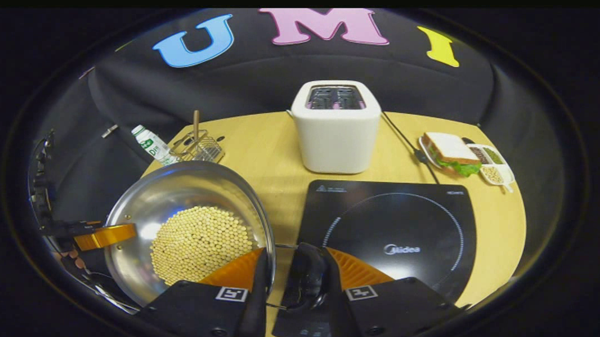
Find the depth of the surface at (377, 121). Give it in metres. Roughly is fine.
0.20 m.
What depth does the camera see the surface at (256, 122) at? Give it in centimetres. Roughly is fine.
It's about 50 cm away.
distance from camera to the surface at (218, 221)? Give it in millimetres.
It's roughly 187 mm from the lens.
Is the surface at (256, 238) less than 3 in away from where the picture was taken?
no
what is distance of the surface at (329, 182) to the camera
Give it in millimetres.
Roughly 254 mm.
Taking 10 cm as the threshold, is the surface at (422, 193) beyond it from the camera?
yes
